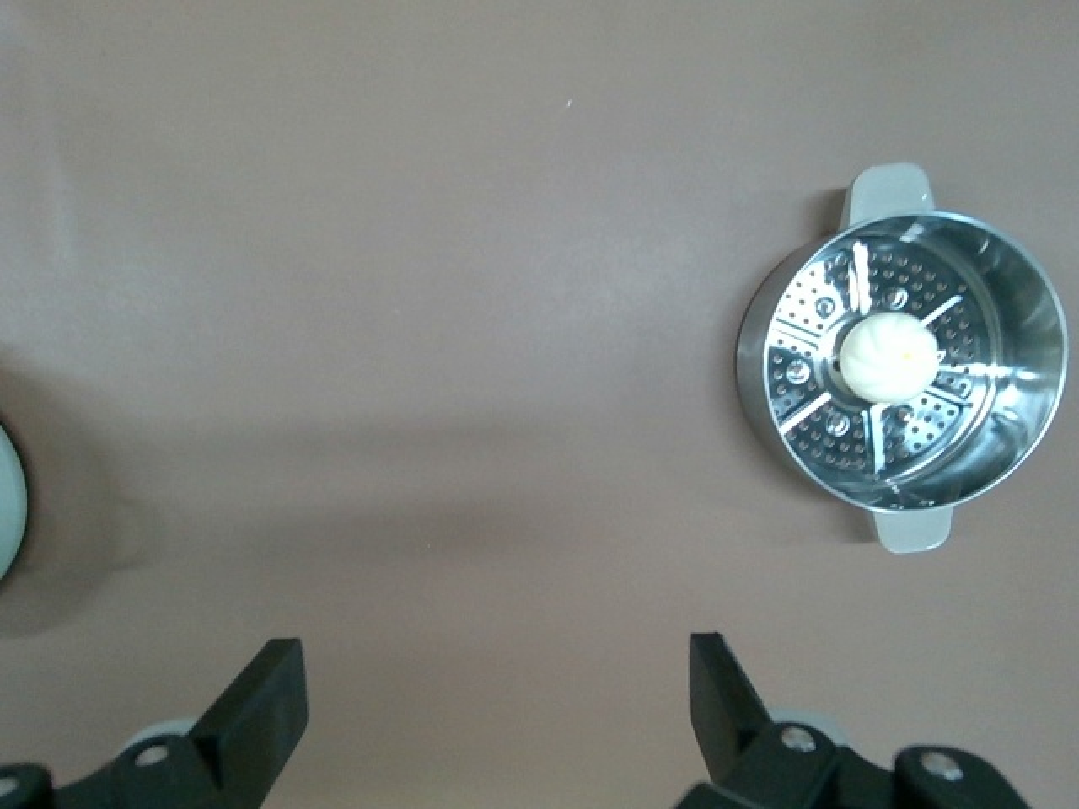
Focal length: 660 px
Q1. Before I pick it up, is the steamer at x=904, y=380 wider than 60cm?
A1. no

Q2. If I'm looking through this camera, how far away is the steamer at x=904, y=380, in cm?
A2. roughly 54.0cm

